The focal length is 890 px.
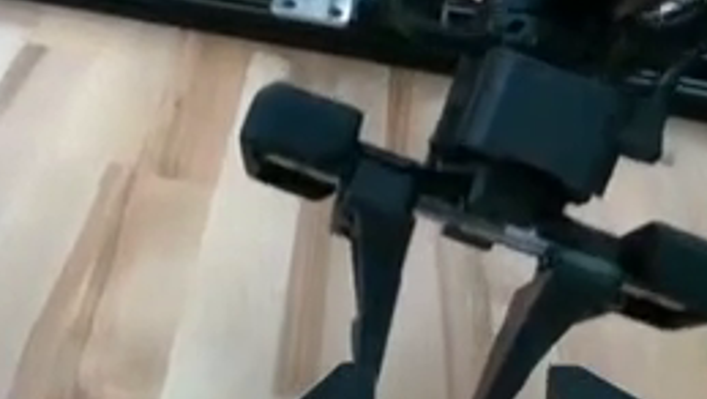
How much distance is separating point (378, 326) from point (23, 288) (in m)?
0.169

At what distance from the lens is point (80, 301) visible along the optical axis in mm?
389

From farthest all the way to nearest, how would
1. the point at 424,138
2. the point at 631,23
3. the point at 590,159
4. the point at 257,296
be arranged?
the point at 424,138
the point at 257,296
the point at 631,23
the point at 590,159

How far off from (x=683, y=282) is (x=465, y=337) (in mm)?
128

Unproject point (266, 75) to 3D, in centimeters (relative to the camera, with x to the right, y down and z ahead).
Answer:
(-5.3, -7.5, 55.0)

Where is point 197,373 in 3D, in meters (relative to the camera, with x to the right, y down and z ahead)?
(-0.065, 0.073, 0.368)

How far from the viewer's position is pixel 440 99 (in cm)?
56.2

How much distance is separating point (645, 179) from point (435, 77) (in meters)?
0.148

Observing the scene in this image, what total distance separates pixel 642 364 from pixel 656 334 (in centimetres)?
2.3

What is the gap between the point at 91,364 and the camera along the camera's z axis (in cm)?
36.3

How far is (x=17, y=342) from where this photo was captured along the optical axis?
14.41 inches

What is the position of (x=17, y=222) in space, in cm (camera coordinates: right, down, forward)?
(-15.7, 1.1, 41.9)

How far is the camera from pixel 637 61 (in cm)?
30.3

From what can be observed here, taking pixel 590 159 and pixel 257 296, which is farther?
pixel 257 296

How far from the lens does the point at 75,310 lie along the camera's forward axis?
0.384m

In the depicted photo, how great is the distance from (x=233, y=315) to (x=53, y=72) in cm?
20.8

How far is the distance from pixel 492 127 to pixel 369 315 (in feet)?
0.273

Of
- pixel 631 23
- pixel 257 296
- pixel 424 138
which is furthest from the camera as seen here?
pixel 424 138

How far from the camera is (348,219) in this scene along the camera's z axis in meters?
0.314

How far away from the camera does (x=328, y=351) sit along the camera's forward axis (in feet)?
1.276

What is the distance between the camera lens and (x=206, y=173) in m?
0.469

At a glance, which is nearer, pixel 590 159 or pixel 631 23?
pixel 590 159
